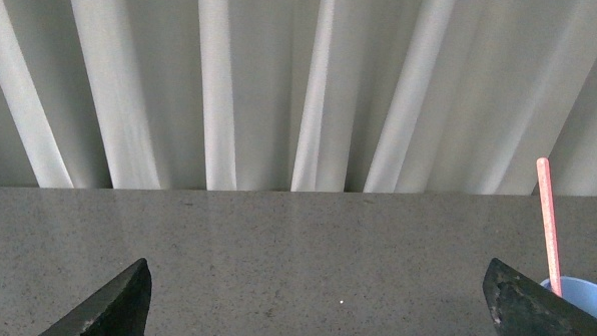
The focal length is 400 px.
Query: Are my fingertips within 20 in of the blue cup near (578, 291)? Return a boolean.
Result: True
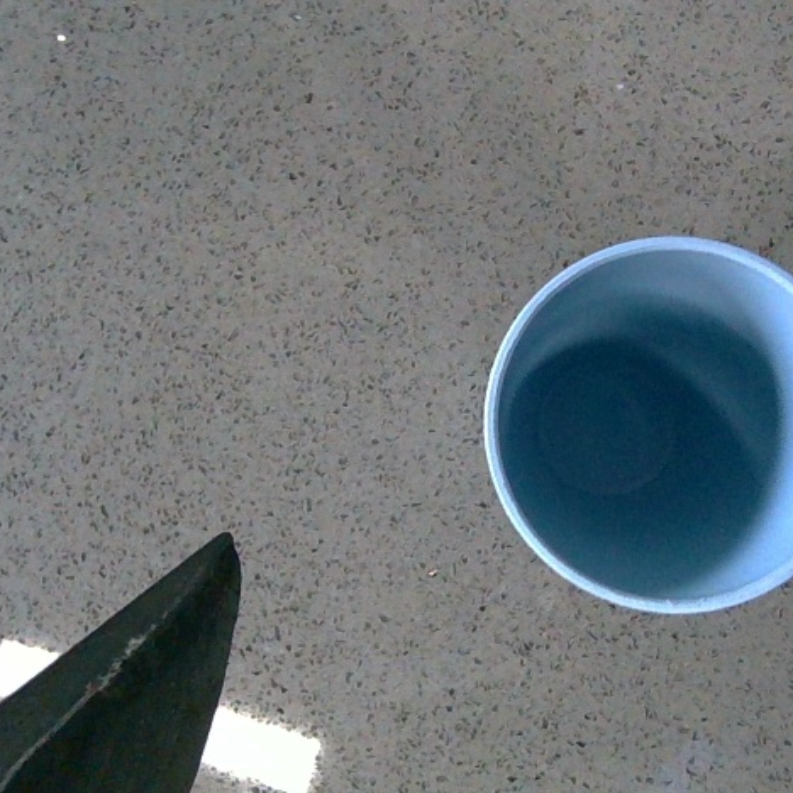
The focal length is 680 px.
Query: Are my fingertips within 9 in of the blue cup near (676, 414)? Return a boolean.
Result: True
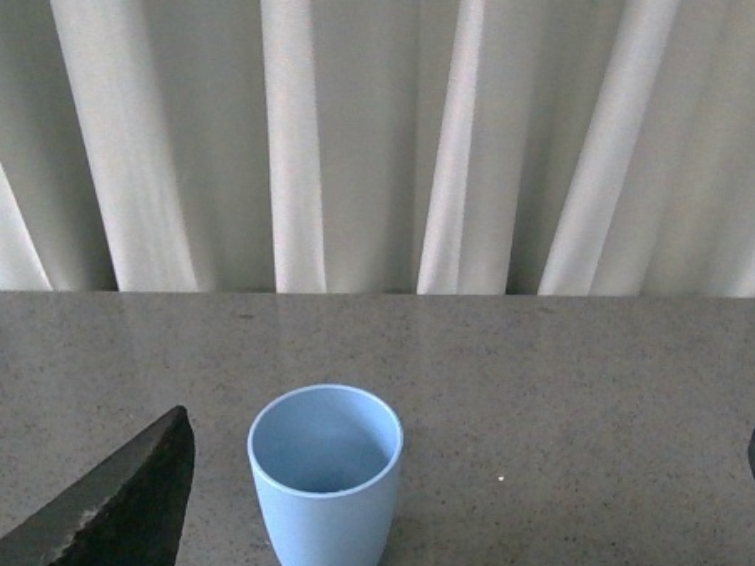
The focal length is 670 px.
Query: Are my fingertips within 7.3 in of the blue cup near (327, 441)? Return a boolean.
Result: False
